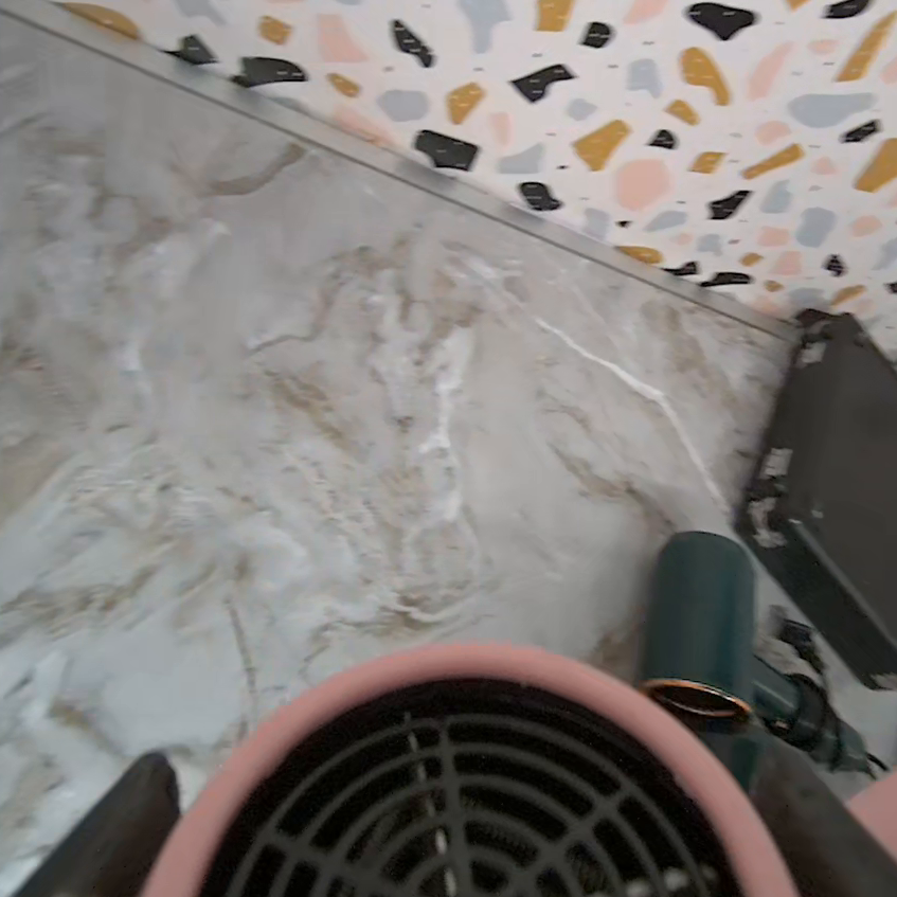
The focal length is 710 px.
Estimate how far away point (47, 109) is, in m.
0.425
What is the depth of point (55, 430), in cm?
37.0
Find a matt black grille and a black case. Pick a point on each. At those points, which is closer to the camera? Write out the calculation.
Matt black grille: pixel (473, 845), depth: about 7.5 cm
Black case: pixel (848, 492), depth: about 65.2 cm
Depths: 7.5 < 65.2
Closer to the camera: matt black grille
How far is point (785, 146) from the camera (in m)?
0.579
